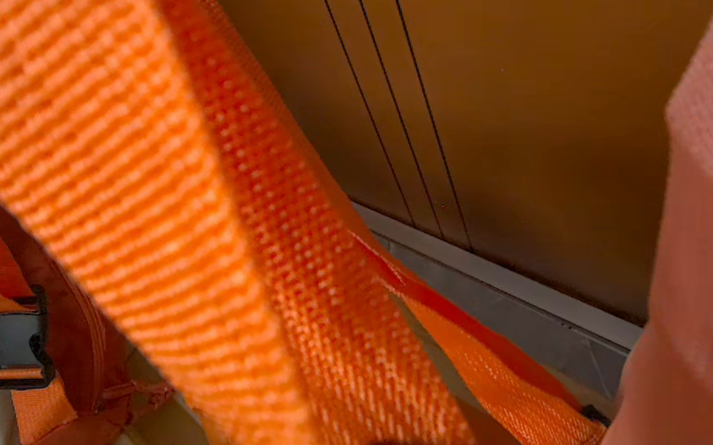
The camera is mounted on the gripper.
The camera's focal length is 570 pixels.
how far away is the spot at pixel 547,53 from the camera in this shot About 0.330 meters.
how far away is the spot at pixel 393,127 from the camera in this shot About 0.500 meters.
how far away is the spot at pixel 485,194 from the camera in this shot About 0.487 meters.
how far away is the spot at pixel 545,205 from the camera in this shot About 0.445 meters.
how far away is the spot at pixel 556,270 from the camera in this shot About 0.506 meters.
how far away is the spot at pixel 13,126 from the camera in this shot About 0.067 meters.
